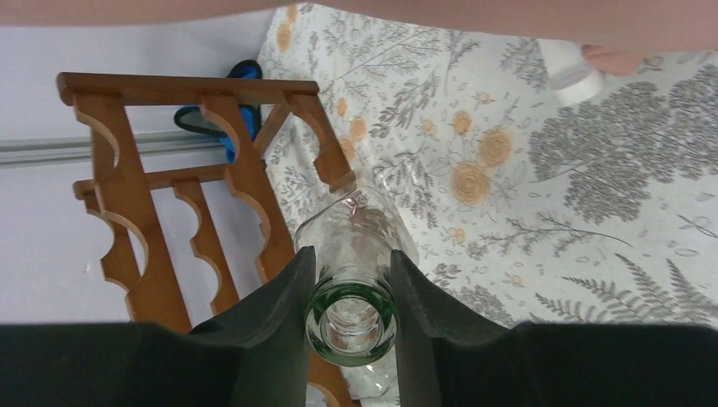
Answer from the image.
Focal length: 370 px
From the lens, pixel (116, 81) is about 34 centimetres away.
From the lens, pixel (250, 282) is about 62 centimetres away.
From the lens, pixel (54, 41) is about 42 centimetres away.
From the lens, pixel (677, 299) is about 23 centimetres away.
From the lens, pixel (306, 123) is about 47 centimetres away.
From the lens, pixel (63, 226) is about 52 centimetres away.
